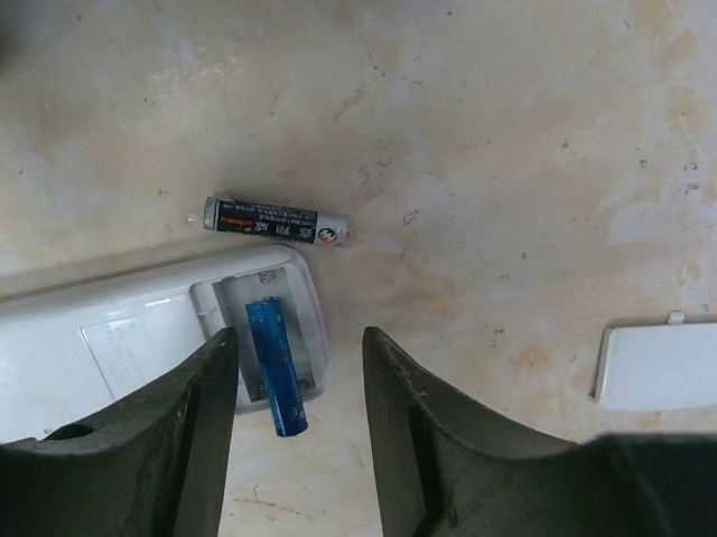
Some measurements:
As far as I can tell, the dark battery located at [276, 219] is five inches from the camera.
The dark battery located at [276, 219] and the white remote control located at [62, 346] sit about three inches from each other.
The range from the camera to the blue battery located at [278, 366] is six inches.
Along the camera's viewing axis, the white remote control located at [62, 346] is five inches out.
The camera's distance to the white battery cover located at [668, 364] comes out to seven inches.
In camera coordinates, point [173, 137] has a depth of five inches.
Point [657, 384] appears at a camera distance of seven inches.
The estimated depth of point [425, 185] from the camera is six inches.
